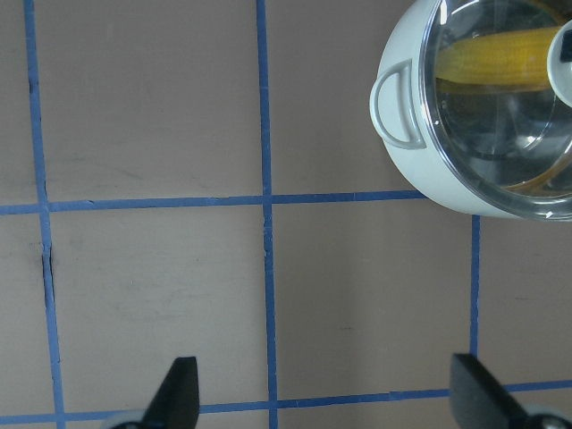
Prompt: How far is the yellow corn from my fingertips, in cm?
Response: My estimate: 34.4 cm.

